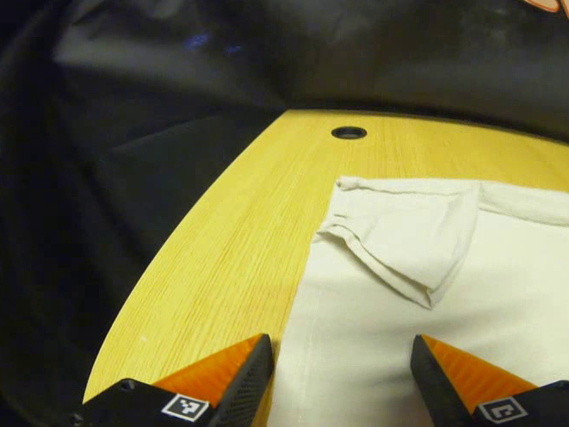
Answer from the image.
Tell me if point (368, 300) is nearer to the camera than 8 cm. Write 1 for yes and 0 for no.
0
